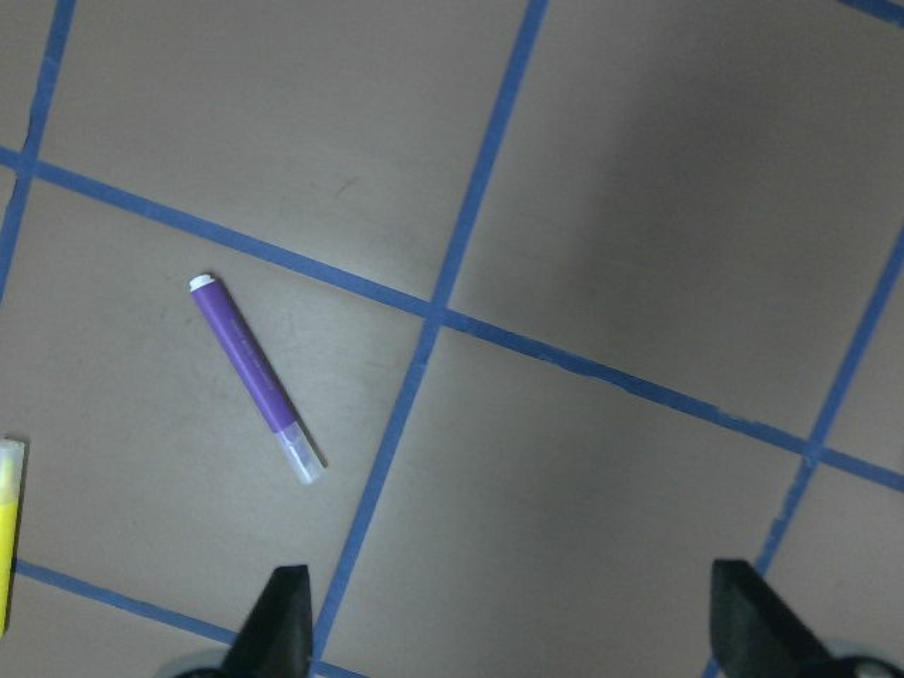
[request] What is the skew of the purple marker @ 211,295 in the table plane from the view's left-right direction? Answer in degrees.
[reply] 63°
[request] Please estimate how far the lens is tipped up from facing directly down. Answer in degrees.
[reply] 10°
